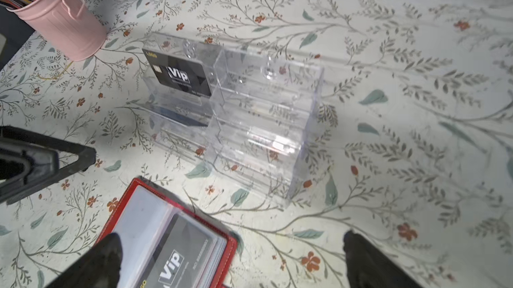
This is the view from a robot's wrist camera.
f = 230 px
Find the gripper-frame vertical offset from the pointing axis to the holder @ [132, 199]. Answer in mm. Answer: 120 mm down
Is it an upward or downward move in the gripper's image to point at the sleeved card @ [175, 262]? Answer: down
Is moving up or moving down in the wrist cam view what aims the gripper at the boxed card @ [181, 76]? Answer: up
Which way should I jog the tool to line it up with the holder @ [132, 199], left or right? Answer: left
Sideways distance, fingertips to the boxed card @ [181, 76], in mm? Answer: 65 mm to the left
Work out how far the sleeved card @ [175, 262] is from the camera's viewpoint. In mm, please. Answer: around 232 mm
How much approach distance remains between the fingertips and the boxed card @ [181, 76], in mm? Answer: around 188 mm
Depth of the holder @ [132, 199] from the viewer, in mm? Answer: around 279 mm
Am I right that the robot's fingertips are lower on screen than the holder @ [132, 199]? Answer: yes
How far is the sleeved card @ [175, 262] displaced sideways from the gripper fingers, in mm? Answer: 63 mm to the left
